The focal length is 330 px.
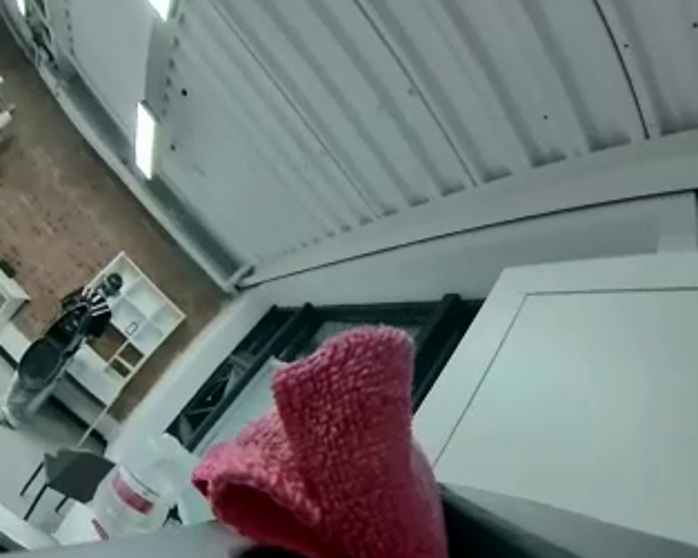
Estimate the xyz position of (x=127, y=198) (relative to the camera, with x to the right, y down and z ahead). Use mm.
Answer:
(-2890, -1082, 4136)

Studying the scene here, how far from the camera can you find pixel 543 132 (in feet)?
3.506

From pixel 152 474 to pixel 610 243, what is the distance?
1805mm

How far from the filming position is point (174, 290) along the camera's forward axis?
4325mm

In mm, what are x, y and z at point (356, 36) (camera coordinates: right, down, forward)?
(1, -1015, 1286)

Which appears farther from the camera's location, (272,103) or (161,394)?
(161,394)

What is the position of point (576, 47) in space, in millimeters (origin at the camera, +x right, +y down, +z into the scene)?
(655, -741, 796)

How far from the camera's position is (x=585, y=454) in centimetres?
9.5

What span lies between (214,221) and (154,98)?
179.3cm

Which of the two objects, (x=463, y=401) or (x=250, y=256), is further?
(x=250, y=256)

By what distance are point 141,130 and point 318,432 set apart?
3200 mm

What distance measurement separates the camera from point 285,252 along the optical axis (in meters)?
3.414

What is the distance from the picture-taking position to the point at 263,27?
60.99 inches

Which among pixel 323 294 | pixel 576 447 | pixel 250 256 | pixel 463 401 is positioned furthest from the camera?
pixel 250 256

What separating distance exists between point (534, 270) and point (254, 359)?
9.873ft

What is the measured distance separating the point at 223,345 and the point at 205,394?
569 millimetres

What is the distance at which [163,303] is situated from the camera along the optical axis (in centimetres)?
419.9

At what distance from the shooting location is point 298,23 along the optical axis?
1.413m

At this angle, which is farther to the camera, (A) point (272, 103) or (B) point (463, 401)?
(A) point (272, 103)

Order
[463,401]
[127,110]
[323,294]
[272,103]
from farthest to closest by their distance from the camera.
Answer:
1. [127,110]
2. [323,294]
3. [272,103]
4. [463,401]

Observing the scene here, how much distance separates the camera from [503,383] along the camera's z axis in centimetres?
15.1

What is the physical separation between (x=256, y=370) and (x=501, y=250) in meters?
2.329

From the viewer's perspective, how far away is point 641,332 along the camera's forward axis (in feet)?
0.378
